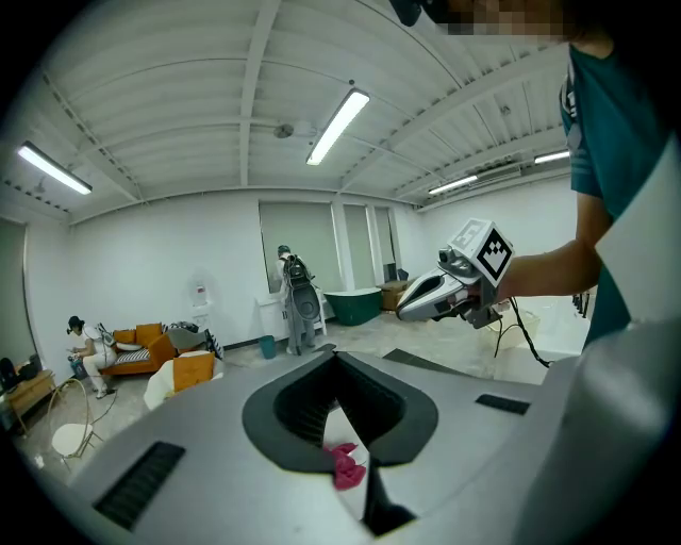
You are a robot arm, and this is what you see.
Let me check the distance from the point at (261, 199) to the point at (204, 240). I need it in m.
1.29 m.
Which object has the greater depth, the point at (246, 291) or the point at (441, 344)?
The point at (246, 291).
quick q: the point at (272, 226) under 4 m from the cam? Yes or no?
Yes.
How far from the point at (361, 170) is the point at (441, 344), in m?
3.16 m.
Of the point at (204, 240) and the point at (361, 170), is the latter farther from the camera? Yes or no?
Yes.
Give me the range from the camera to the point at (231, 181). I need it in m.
2.28 m.
